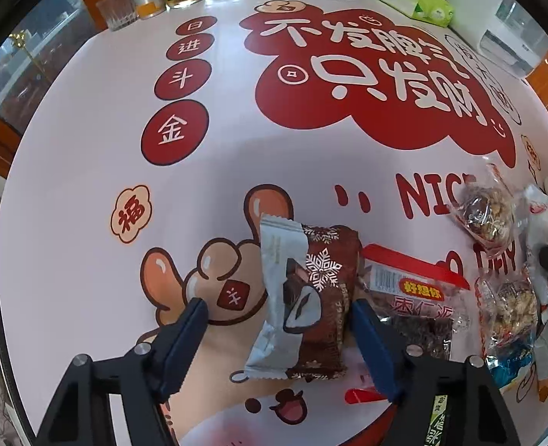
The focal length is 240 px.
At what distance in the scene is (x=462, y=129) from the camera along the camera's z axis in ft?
0.523

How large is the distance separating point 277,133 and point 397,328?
138 millimetres

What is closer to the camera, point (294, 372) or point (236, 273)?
point (294, 372)

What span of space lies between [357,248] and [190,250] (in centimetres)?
9.3

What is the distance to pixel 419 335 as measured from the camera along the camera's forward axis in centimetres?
9.3

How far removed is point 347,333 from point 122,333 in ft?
0.444

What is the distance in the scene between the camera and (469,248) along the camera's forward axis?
0.126m

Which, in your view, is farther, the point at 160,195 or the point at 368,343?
the point at 160,195

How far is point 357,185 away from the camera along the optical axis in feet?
0.456

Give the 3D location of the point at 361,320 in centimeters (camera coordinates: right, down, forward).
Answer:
(3.9, 4.3, 9.3)

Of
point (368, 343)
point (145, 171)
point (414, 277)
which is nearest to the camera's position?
point (368, 343)

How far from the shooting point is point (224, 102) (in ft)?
0.529

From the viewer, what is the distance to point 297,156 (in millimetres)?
145

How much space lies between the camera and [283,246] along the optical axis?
113 mm

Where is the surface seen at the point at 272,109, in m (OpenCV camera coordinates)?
(-0.001, -0.082, 0.158)

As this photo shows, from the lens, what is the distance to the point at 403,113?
6.28 inches

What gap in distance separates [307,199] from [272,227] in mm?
31

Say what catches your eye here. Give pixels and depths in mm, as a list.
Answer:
- brown snack [316,300]: 103 mm
